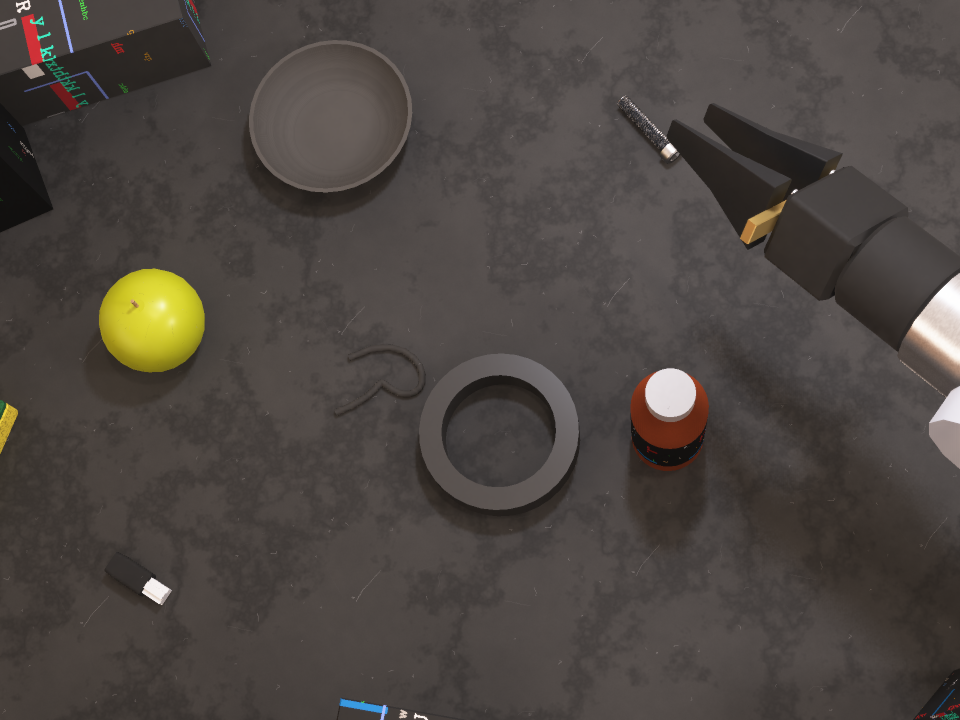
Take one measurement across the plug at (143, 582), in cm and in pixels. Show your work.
Physical size ≈ 4.7 cm
Endpoints: (110, 560), (166, 597)
Size in the image = sqrt((166 - 110)^2 + (597 - 560)^2) = 67 px
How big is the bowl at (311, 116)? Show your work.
Physical size ≈ 11.6 cm
Endpoints: (249, 116), (411, 116)
Size in the image = 411 - 249 = 162 px
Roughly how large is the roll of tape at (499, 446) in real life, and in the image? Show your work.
Physical size ≈ 10.8 cm
Endpoints: (499, 354), (499, 515)
Size in the image = 515 - 354 = 161 px
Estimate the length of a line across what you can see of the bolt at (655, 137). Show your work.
Physical size ≈ 6.0 cm
Endpoints: (622, 97), (674, 160)
Size in the image = sqrt((674 - 622)^2 + (160 - 97)^2) = 82 px
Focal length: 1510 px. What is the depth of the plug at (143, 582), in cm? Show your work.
Distance = focal length * physical size / size in the image = 1510 * 4.7 / 67 = 105.9 cm
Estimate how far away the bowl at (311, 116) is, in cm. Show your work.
Distance = focal length * physical size / size in the image = 1510 * 11.6 / 162 = 108.1 cm
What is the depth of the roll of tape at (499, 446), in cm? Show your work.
Distance = focal length * physical size / size in the image = 1510 * 10.8 / 161 = 101.3 cm
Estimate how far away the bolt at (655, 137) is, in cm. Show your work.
Distance = focal length * physical size / size in the image = 1510 * 6.0 / 82 = 110.5 cm
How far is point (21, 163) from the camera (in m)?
1.06
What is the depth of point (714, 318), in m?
1.03
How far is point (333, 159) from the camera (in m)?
1.09
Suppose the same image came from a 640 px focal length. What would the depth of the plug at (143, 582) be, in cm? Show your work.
Distance = focal length * physical size / size in the image = 640 * 4.7 / 67 = 44.9 cm
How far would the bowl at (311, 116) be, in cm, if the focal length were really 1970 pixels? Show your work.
Distance = focal length * physical size / size in the image = 1970 * 11.6 / 162 = 141.1 cm
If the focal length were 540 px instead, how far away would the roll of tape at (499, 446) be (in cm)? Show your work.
Distance = focal length * physical size / size in the image = 540 * 10.8 / 161 = 36.2 cm
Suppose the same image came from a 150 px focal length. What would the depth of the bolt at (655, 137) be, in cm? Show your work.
Distance = focal length * physical size / size in the image = 150 * 6.0 / 82 = 11.0 cm
